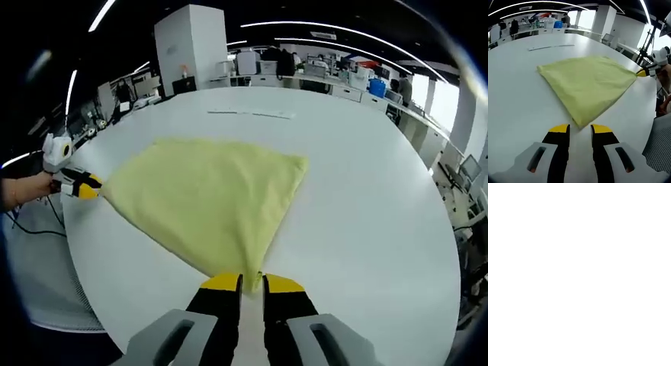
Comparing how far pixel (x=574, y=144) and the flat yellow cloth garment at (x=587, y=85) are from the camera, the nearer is pixel (x=574, y=144).
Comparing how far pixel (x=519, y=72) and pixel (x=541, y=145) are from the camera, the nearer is pixel (x=541, y=145).
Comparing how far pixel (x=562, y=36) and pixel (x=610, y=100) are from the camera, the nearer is pixel (x=610, y=100).
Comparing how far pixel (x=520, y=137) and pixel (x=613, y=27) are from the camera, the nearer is pixel (x=520, y=137).
